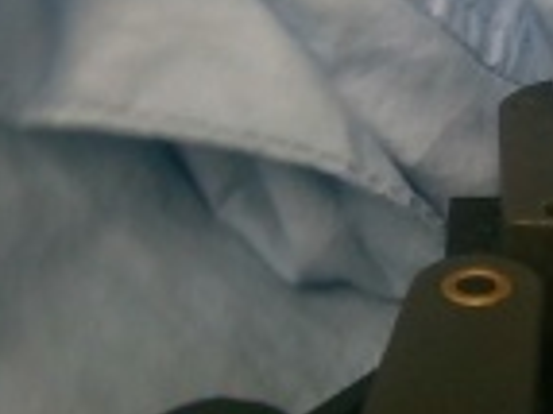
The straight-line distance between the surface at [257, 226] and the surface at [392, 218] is 2 centimeters.
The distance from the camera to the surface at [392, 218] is 12 centimeters.
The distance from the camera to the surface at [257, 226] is 13 centimeters.
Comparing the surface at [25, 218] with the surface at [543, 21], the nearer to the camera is the surface at [543, 21].
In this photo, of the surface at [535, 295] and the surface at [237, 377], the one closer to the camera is the surface at [535, 295].
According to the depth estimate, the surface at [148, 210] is 13 centimeters from the camera.
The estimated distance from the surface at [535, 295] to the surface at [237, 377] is 6 centimeters.
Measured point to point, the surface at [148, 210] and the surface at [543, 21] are 6 centimeters apart.
